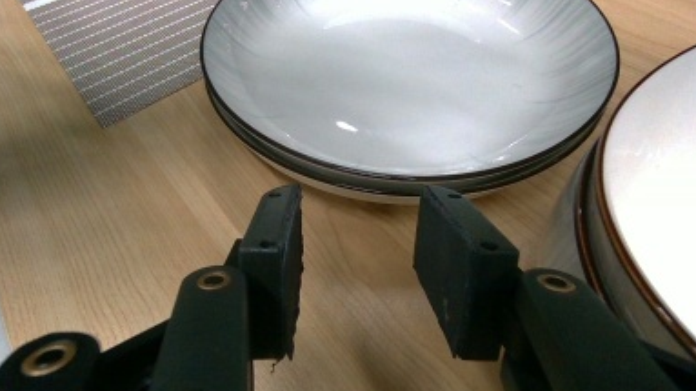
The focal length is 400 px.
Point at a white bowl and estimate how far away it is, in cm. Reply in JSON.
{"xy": [406, 80], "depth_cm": 19.8}
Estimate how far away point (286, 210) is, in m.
0.089
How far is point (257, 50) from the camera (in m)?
0.203
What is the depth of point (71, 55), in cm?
24.2
